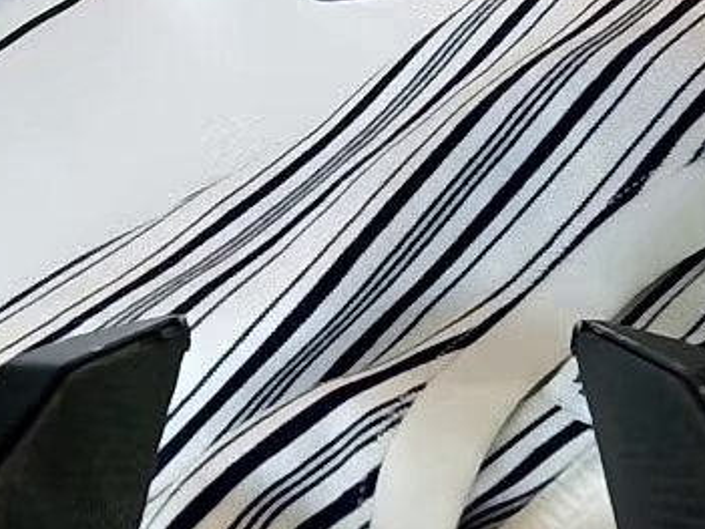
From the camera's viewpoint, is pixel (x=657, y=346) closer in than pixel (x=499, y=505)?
yes
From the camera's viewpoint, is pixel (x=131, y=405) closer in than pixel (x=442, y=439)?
yes
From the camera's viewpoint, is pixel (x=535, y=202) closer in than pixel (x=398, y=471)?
no
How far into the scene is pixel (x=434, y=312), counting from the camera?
As far as I can tell, pixel (x=434, y=312) is 15.0 centimetres from the camera.
